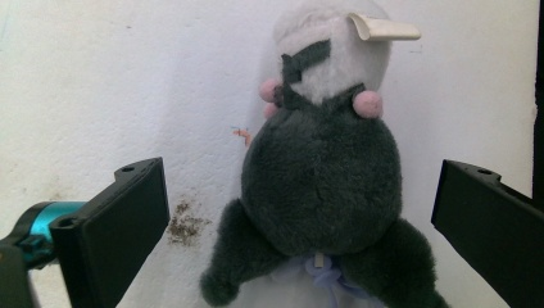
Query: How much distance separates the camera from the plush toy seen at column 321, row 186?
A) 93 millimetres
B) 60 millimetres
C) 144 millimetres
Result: A) 93 millimetres
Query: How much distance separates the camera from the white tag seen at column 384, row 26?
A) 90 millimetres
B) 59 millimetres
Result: A) 90 millimetres
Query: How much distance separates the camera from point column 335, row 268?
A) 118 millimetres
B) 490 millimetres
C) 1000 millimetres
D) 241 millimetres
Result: A) 118 millimetres
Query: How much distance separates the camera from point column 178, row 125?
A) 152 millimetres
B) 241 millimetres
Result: A) 152 millimetres
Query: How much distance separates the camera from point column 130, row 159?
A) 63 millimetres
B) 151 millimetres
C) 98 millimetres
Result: B) 151 millimetres
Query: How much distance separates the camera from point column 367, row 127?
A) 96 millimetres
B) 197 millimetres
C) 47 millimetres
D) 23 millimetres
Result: A) 96 millimetres
